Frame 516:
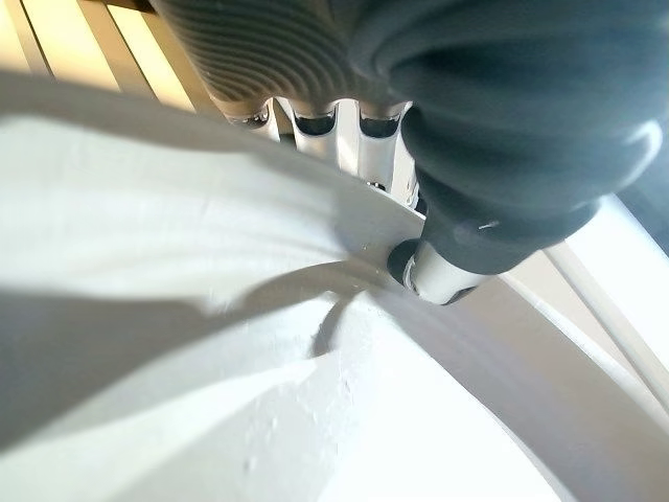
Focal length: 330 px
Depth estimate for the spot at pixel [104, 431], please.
Around 0.118 meters.

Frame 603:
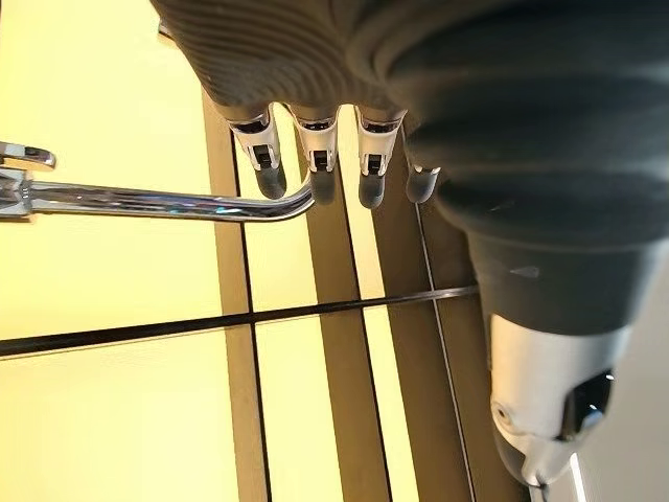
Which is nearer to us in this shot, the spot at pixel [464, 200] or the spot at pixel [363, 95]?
The spot at pixel [464, 200].

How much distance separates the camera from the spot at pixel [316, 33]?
Around 0.065 meters.

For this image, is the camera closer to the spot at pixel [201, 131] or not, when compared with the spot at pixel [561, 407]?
Nope.

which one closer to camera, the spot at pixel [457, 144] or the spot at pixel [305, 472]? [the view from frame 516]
The spot at pixel [457, 144].

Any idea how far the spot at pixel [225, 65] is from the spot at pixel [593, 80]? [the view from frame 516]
Around 0.088 meters.

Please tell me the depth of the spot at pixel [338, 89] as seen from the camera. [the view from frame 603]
Around 0.082 meters.

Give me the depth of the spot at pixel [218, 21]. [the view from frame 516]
Around 0.076 meters.

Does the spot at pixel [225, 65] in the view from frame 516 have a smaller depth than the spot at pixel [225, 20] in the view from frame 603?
Nope.

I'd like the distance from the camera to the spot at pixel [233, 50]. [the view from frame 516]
Around 0.087 meters.

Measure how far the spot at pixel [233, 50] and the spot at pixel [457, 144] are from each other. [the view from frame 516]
Around 0.065 meters.

